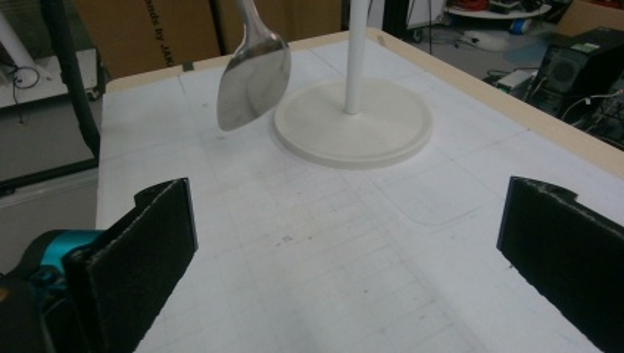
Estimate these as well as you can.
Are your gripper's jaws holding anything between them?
No

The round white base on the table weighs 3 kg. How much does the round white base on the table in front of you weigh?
3 kg

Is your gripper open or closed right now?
Open

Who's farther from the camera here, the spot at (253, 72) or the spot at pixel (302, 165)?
spot at pixel (302, 165)

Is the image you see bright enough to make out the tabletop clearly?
Yes, it's well lit

